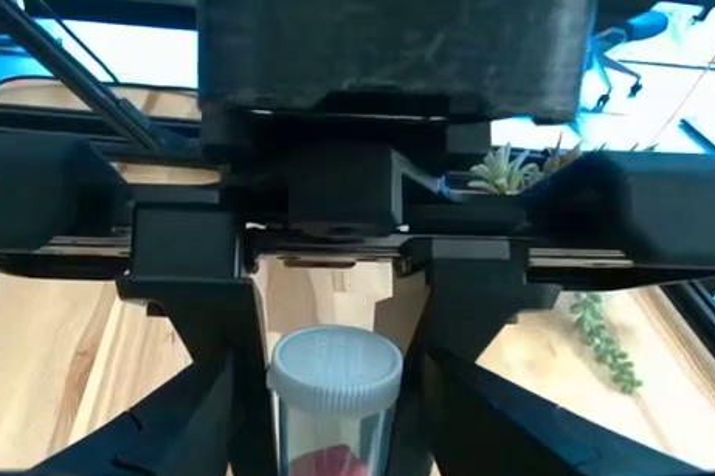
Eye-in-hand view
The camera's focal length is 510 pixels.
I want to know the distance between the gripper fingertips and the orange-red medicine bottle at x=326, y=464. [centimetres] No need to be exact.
Approximately 2cm.
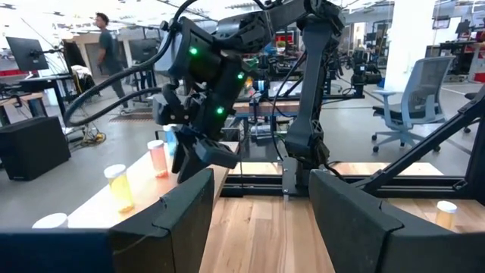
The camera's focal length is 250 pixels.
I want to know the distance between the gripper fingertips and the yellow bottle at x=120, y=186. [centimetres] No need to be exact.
Approximately 28cm.
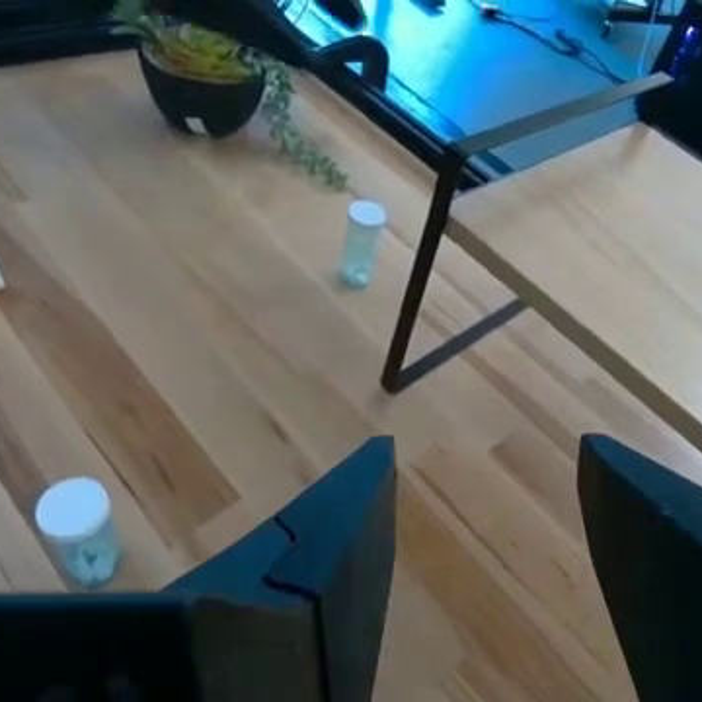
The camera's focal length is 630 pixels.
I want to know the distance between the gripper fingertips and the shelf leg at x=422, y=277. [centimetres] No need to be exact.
Approximately 24cm.
